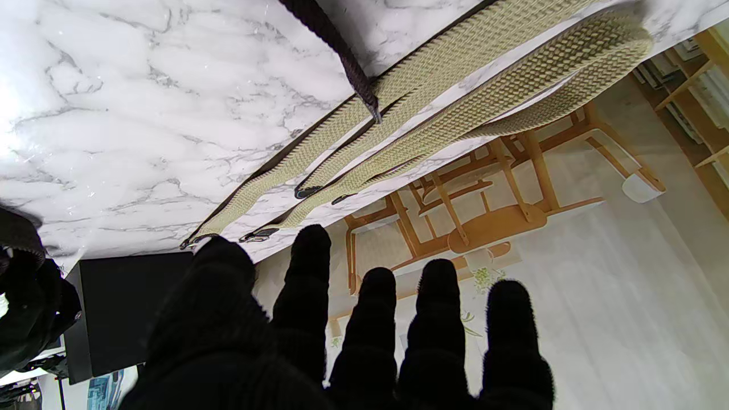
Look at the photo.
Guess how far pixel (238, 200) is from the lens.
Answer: 13.9 in.
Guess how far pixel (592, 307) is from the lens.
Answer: 19.8 in.
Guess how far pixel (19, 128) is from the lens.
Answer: 6.9 in.
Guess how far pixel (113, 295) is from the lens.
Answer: 15.9 in.
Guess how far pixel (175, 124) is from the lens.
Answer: 8.4 in.
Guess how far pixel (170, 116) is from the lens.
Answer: 8.1 in.
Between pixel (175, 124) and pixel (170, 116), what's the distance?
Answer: 0.4 in.
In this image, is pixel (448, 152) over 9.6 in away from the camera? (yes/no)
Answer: Yes.
